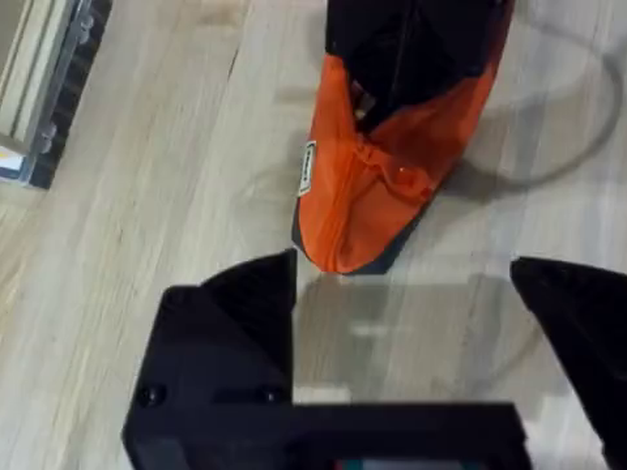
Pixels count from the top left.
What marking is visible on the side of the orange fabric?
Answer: A small white label with dark lettering
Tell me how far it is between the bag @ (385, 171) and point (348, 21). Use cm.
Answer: About 8.6cm
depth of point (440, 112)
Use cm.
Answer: About 30.6cm
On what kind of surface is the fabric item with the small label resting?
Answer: A light wood-grain surface
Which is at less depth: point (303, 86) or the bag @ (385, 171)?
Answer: The bag @ (385, 171)
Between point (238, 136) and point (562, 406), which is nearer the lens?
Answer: Point (562, 406)
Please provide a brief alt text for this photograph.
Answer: Orange and black pouch near a robotic gripper
